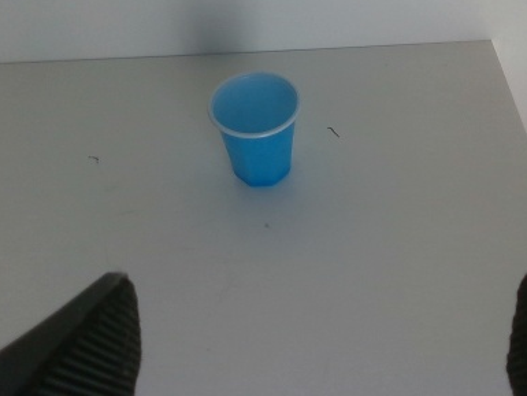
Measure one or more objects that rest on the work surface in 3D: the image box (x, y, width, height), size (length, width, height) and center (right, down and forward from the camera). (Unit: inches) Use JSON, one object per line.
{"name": "blue cup", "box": [209, 73, 91, 113], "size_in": [2.6, 2.6, 3.0], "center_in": [-0.2, -1.9, 19.9]}

